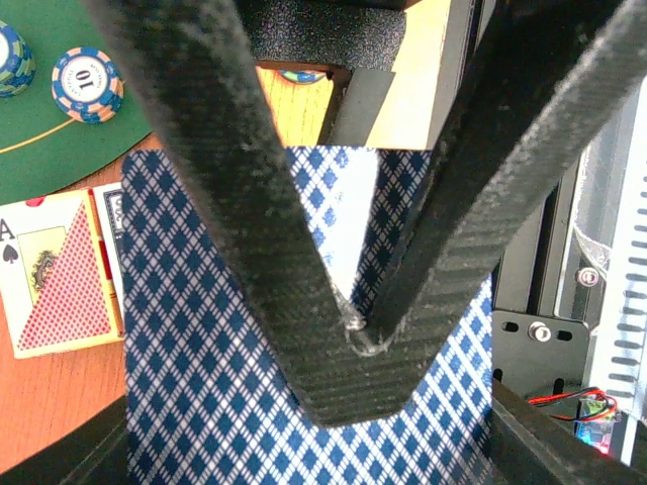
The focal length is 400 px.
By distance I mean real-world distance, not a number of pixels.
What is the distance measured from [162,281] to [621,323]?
0.30 meters

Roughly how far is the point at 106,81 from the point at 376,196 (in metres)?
0.24

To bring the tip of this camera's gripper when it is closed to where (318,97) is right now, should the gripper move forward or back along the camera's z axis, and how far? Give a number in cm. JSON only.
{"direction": "forward", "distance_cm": 16.0}

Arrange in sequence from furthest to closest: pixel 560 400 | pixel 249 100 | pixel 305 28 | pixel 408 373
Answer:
pixel 560 400 → pixel 305 28 → pixel 408 373 → pixel 249 100

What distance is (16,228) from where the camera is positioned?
0.764ft

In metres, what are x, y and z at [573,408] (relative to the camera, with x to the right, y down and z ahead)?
(0.162, 0.105, 0.250)

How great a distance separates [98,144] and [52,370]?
0.15 metres

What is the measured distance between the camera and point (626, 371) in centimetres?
25.7

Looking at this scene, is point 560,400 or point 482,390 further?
point 560,400

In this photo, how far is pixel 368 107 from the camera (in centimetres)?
10.8

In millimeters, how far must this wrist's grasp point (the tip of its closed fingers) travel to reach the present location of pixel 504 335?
195

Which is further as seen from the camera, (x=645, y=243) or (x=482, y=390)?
(x=645, y=243)

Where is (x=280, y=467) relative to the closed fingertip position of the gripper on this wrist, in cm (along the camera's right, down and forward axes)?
(-0.7, -0.1, -3.6)

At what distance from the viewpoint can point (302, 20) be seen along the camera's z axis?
3.86 inches

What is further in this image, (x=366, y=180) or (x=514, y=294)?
(x=514, y=294)

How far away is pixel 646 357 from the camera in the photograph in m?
0.25

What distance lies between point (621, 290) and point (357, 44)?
0.840 ft

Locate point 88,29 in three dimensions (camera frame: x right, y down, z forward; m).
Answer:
(-0.149, -0.138, 0.252)

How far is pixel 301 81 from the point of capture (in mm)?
251

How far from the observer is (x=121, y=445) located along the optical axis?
0.202ft

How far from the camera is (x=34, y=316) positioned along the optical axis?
234 millimetres

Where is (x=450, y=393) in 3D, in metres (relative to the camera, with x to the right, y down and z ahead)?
(0.023, 0.026, 0.070)

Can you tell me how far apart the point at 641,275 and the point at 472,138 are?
282 mm

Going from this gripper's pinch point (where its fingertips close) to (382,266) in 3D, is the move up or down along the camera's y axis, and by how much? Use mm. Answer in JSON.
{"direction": "up", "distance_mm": 31}

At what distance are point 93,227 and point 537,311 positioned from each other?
28.3 cm

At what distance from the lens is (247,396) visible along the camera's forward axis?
0.06 meters

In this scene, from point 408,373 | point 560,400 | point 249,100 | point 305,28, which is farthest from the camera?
point 560,400
